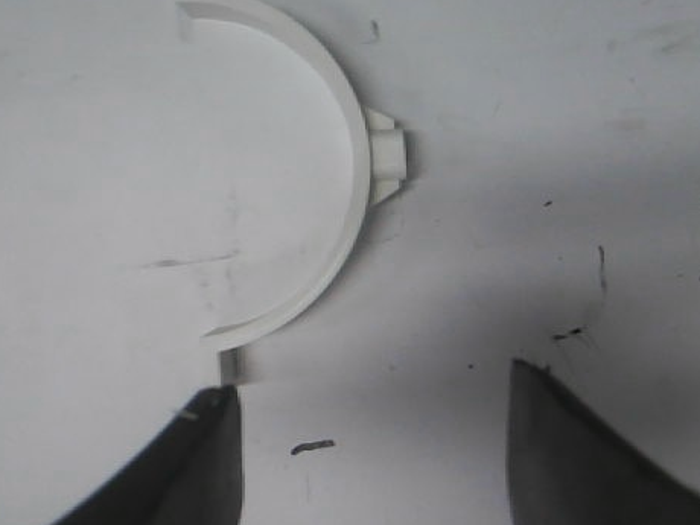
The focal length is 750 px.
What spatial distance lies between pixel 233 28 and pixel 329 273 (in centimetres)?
9.5

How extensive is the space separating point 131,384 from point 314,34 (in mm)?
141

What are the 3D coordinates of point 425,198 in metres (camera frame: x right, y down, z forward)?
(0.027, -0.023, 0.268)

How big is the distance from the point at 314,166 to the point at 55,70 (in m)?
0.099

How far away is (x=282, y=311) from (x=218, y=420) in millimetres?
161

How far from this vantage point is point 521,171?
10.48 inches

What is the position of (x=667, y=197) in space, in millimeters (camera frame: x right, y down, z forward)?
(113, -23, 265)

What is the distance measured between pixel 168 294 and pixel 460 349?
4.19 inches

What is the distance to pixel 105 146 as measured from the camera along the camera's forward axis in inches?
10.64

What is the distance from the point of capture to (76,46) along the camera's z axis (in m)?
0.270

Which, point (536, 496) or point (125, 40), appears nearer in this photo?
point (536, 496)

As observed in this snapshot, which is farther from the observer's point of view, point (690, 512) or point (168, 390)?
point (168, 390)

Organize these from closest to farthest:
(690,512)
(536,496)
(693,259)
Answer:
(690,512) → (536,496) → (693,259)

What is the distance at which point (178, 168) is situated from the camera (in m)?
0.270

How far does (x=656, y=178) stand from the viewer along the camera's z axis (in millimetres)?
265

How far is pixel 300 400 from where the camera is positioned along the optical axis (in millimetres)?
271

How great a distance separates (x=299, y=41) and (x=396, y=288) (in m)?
0.094

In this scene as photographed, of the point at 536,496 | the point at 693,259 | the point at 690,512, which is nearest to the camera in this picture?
the point at 690,512

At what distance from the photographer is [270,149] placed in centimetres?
26.9

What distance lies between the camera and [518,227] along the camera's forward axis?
0.875 feet

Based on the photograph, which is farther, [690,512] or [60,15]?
[60,15]

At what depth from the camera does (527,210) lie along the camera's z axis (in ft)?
0.875

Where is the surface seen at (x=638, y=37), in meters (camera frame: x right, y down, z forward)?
(0.103, -0.080, 0.264)
